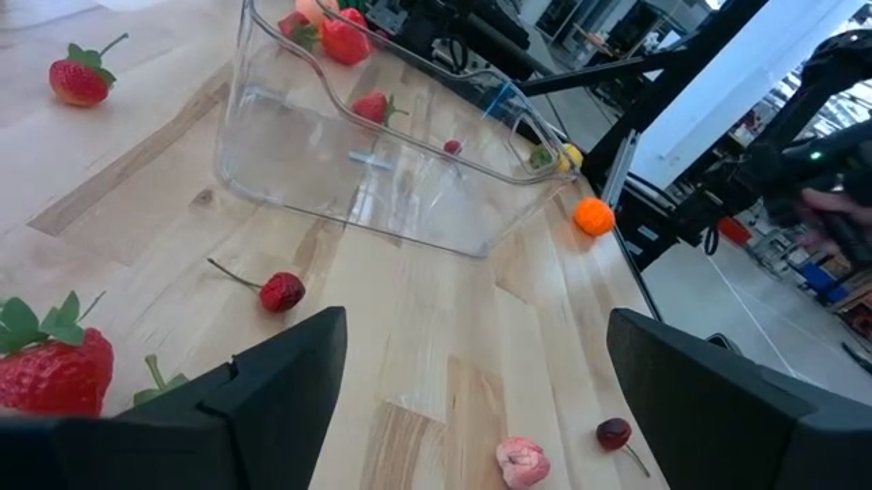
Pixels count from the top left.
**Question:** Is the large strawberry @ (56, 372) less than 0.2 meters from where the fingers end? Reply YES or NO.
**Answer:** YES

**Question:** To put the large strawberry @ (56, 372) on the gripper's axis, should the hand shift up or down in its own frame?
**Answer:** down

